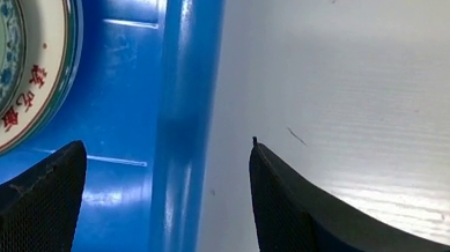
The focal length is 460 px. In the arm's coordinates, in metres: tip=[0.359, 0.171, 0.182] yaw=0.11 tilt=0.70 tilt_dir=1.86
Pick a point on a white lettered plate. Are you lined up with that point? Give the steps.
White lettered plate: at (39, 92)
Going straight down, the gripper lands at: (213, 79)
Offset right in the image ≈ -0.107 m
Offset up in the image ≈ -0.006 m
Image right, in the arm's axes = (cos(yaw), sin(yaw)) = (cos(0.11), sin(0.11)) = (0.994, 0.110)
Image up, in the arm's axes = (-sin(yaw), cos(yaw)) = (-0.110, 0.994)
Move = offset right × image right + offset up × image up = -0.107 × (0.994, 0.110) + (-0.006) × (-0.110, 0.994) = (-0.106, -0.018) m
Goal = tip + move = (0.359, 0.171) + (-0.106, -0.018) = (0.253, 0.153) m
Length of the move = √((-0.106)² + (-0.018)²) = 0.108 m
Lined up (within 0.02 m)? 0.108 ≥ 0.02, so no
